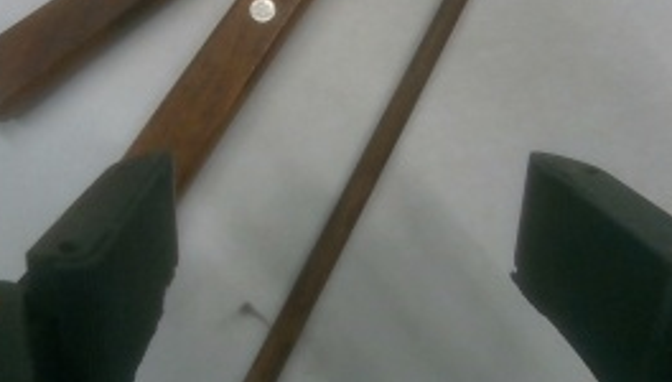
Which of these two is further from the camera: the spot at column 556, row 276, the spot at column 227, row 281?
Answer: the spot at column 227, row 281
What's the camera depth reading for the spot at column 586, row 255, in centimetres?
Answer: 8.3cm
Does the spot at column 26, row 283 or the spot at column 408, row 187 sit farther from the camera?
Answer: the spot at column 408, row 187
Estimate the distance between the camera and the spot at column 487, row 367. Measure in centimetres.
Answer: 13.4cm
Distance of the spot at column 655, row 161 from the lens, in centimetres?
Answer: 14.0cm
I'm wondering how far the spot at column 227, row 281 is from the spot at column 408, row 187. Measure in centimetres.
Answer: 4.8cm
